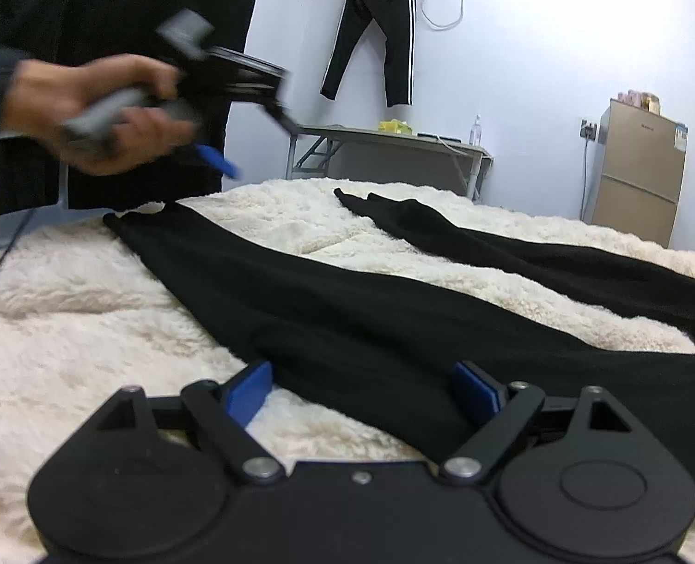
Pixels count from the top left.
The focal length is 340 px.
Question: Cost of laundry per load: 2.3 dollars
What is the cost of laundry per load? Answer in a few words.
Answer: 2.3 dollars

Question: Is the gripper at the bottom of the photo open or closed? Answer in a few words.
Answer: It is open.

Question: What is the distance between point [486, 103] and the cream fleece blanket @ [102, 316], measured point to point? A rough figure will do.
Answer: Around 1.8 metres

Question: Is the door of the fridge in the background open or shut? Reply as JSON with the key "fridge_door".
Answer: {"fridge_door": "shut"}

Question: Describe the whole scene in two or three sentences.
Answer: A gripper with blue pads faces a black garment or cloth spread over a fluffy cream blanket. On the left, a hand holds another blurry device with a blue tip. Behind, there is a table against a pale wall, dark trousers hanging above it, and a tan fridge on the right.

